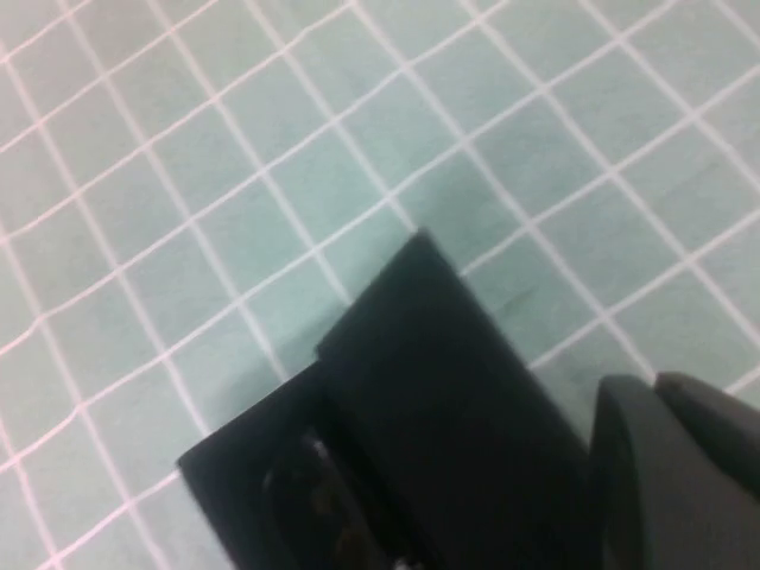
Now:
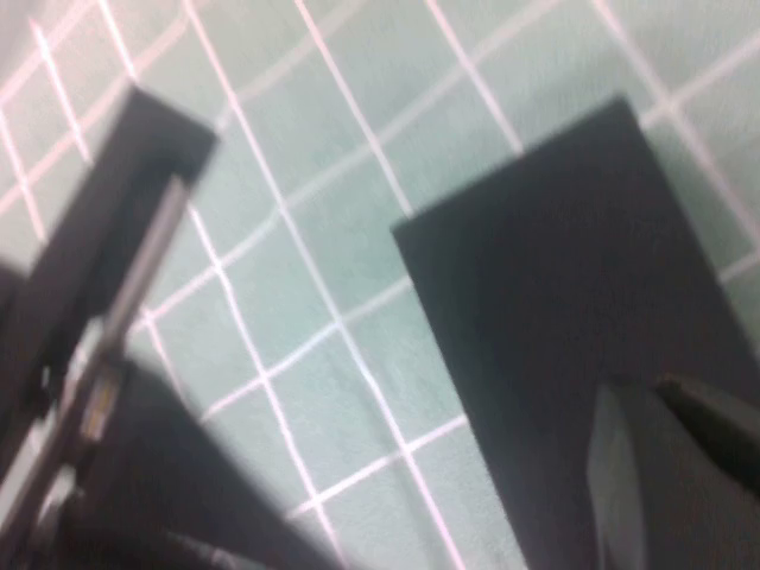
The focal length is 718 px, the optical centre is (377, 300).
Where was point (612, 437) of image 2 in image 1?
on the gripper
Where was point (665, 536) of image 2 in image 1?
on the gripper
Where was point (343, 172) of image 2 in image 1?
[138, 367]
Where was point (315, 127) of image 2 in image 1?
[112, 328]
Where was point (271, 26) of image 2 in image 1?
[72, 241]
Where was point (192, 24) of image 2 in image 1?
out of view
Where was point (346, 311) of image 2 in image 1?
[139, 489]
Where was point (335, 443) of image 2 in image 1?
out of view
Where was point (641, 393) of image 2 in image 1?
on the gripper
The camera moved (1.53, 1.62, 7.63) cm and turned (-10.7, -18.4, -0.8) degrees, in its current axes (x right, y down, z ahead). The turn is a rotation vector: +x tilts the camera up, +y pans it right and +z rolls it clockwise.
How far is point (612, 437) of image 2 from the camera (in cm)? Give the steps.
Match in image 1: it moves with the camera, so can't triangulate
Estimated depth ≈ 9.4 cm
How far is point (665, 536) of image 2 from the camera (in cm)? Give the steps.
Match in image 1: it moves with the camera, so can't triangulate
Estimated depth ≈ 7.0 cm
